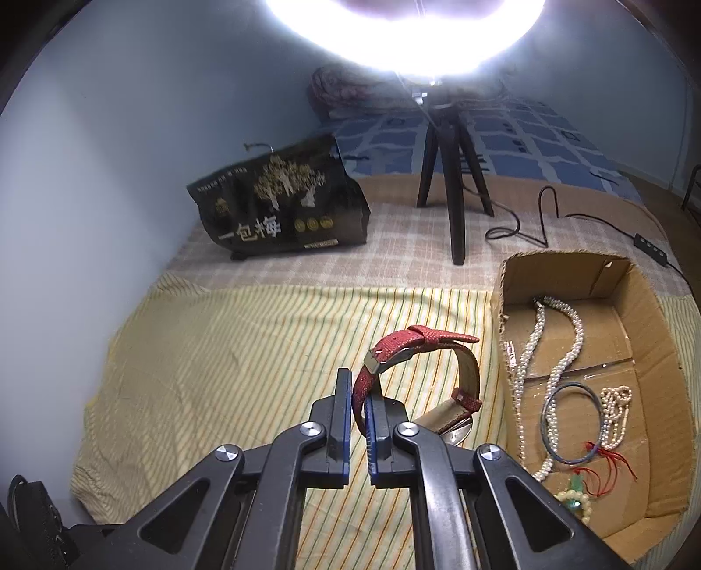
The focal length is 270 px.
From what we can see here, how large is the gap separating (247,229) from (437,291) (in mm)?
266

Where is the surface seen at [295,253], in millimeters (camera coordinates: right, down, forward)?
(-82, -73, 372)

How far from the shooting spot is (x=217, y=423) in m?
0.237

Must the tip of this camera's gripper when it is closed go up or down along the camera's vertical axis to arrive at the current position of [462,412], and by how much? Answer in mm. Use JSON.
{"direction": "down", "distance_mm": 20}

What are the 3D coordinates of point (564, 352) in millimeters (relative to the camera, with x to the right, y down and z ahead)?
(188, 43, 182)

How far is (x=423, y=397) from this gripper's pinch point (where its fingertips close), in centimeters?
10.5

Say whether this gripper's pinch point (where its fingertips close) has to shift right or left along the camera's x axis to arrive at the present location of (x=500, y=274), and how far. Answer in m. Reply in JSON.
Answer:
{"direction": "right", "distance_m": 0.116}

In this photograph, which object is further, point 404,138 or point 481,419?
point 404,138

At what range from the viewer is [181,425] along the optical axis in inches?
9.49

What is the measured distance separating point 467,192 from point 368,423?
1.292 feet

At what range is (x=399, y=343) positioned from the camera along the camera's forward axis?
4.16 inches

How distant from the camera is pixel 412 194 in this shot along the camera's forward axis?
392 mm

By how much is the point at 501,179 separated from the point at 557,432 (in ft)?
1.296

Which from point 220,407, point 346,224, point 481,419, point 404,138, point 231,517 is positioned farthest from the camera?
point 404,138

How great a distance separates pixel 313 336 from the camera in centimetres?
27.4

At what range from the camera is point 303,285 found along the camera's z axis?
0.324 m

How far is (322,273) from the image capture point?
1.084ft

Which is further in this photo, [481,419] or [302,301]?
[302,301]

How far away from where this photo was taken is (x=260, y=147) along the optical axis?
67.0 cm

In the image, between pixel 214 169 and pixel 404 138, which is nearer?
pixel 214 169

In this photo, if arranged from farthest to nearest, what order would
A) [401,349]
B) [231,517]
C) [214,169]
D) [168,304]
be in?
1. [214,169]
2. [168,304]
3. [401,349]
4. [231,517]

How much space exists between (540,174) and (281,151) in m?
0.474

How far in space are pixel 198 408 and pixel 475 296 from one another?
32.0 centimetres

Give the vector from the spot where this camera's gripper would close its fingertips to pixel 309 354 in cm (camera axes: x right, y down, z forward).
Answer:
(-4.4, 1.2, 13.3)

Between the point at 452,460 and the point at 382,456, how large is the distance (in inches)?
0.84

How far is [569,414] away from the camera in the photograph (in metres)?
0.153

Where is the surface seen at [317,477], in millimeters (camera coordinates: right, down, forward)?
(-10, 50, 66)
